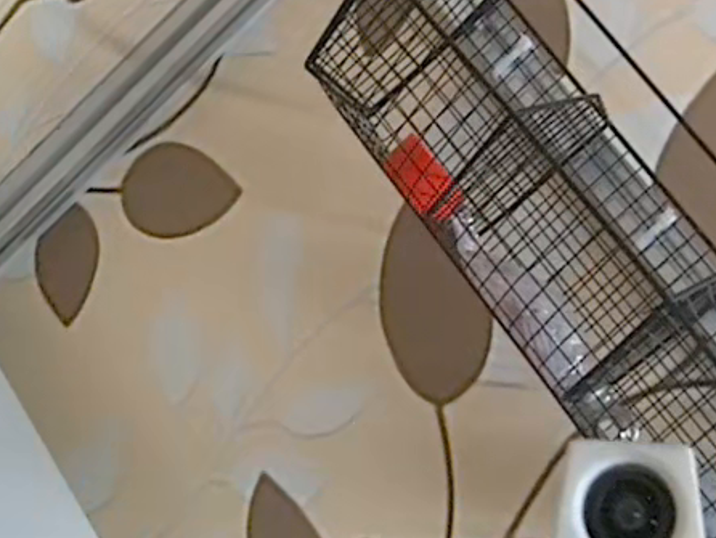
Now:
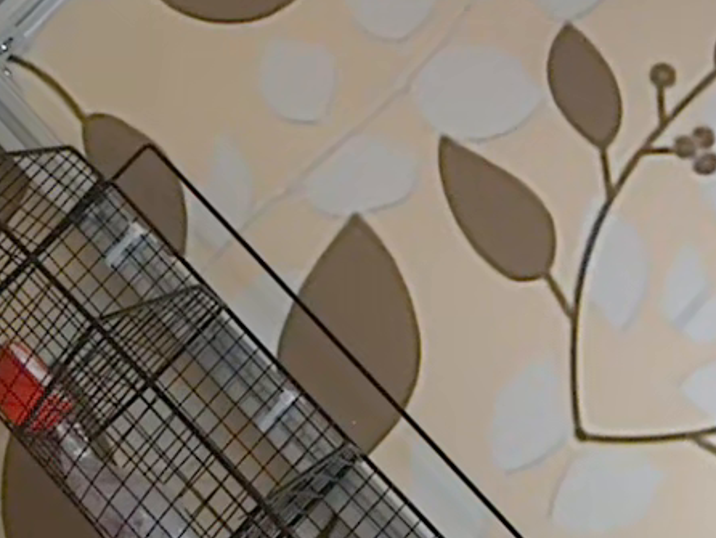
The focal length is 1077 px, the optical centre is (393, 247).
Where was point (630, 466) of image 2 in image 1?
out of view
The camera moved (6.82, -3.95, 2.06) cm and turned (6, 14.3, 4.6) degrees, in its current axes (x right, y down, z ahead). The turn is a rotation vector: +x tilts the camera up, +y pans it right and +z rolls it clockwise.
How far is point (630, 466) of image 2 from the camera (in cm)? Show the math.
Same point in image 1: out of view, so can't triangulate
Depth ≈ 67.9 cm
